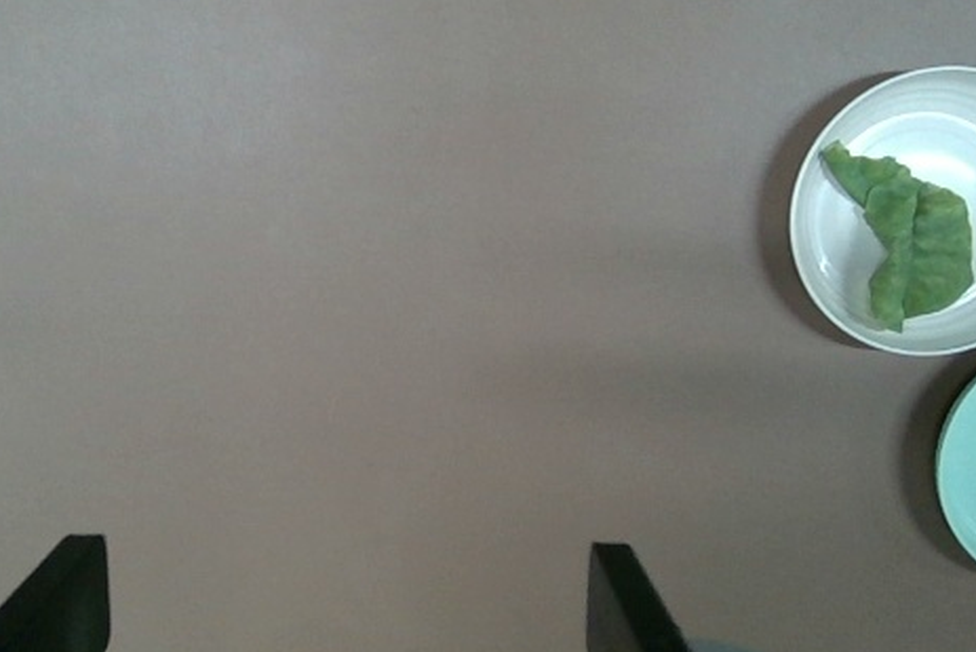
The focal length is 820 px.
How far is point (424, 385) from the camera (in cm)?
60.9
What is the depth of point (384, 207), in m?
0.59
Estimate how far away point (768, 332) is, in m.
0.60
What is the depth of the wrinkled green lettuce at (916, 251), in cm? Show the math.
Actual span ≈ 11.4 cm
Edges: (887, 158), (935, 311)
Span in pixels = √((935 − 887)² + (311 − 158)²) = 160 px
Distance = focal length × actual span ÷ span in pixels = 820 × 11.4 ÷ 160 = 58.4 cm
